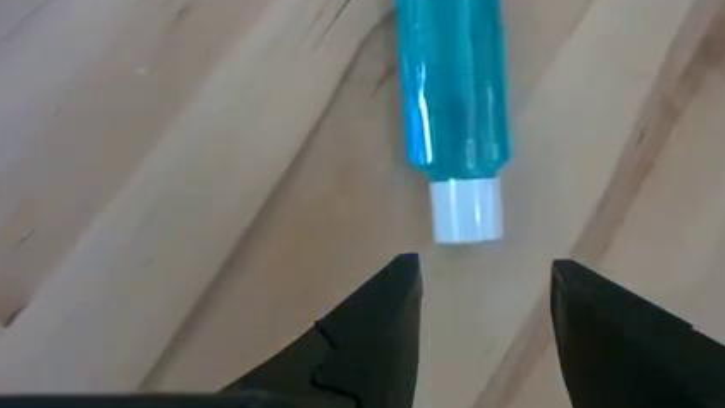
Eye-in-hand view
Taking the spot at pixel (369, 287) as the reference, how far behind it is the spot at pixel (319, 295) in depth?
by 8.8 centimeters
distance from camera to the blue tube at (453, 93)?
Looks like 16.9 centimeters.
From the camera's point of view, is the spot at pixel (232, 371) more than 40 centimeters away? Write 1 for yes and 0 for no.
0
